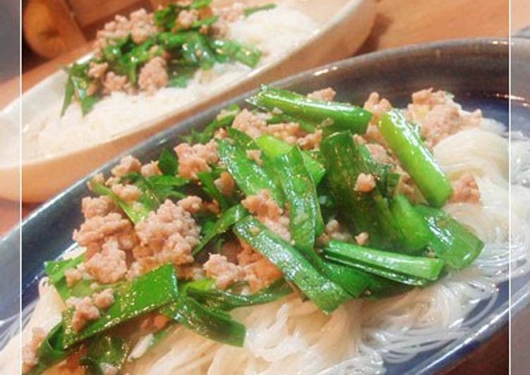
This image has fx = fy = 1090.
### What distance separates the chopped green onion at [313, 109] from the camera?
382 mm.

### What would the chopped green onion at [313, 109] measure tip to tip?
43 mm.

